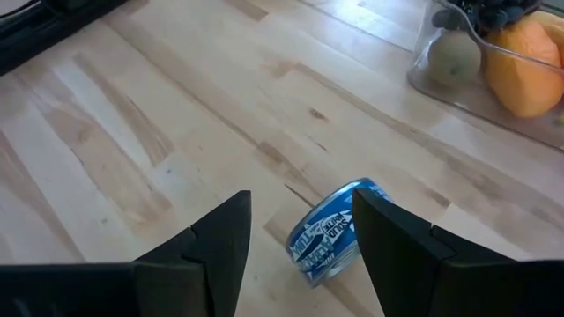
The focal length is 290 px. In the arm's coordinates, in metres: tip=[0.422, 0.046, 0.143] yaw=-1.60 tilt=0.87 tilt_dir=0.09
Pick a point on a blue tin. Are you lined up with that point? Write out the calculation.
Blue tin: pixel (322, 246)
Where the gripper would land if lowered straight down: (315, 245)
Error right in the image ≈ 0.004 m
Error up in the image ≈ 0.000 m
Image right, in the arm's axes = (cos(yaw), sin(yaw)) = (cos(-1.60), sin(-1.60)) = (-0.029, -1.000)
Image up, in the arm's axes = (-sin(yaw), cos(yaw)) = (1.000, -0.029)
Move = error right × image right + error up × image up = 0.004 × (-0.029, -1.000) + 0.000 × (1.000, -0.029) = (0.000, -0.004) m
New position = tip + move = (0.422, 0.046) + (0.000, -0.004) = (0.422, 0.042) m
Distance to move = √(0.000² + (-0.004)²) = 0.004 m
Lined up (within 0.02 m)? 0.004 < 0.02, so yes
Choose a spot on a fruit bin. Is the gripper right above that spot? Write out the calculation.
Fruit bin: pixel (471, 96)
Where the gripper would land if lowered straight down: (315, 245)
Error right in the image ≈ 0.170 m
Error up in the image ≈ 0.163 m
Image right, in the arm's axes = (cos(yaw), sin(yaw)) = (cos(-1.60), sin(-1.60)) = (-0.029, -1.000)
Image up, in the arm's axes = (-sin(yaw), cos(yaw)) = (1.000, -0.029)
Move = error right × image right + error up × image up = 0.170 × (-0.029, -1.000) + 0.163 × (1.000, -0.029) = (0.158, -0.175) m
New position = tip + move = (0.422, 0.046) + (0.158, -0.175) = (0.580, -0.129) m
Distance to move = √(0.158² + (-0.175)²) = 0.236 m
Lined up (within 0.02 m)? 0.236 ≥ 0.02, so no
